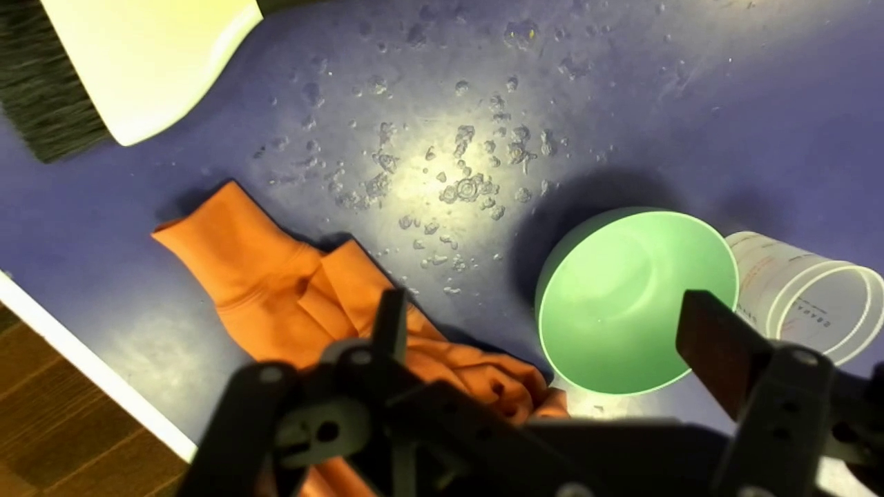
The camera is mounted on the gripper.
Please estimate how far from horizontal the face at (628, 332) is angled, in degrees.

47 deg.

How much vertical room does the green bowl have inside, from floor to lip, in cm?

6 cm.

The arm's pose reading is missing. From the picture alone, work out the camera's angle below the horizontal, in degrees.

68 deg.

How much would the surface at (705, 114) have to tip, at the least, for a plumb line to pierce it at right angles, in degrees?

0 deg.

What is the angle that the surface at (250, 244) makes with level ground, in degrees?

31 deg.

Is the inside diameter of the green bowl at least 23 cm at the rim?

No.

